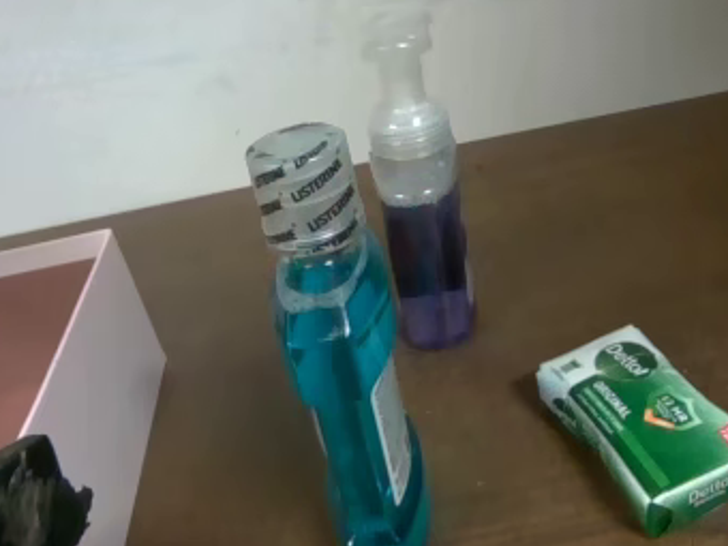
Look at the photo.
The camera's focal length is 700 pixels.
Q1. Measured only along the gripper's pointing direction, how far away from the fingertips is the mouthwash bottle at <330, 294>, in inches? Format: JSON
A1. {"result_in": 4.4}

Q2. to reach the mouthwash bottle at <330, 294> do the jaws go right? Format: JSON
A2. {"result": false}

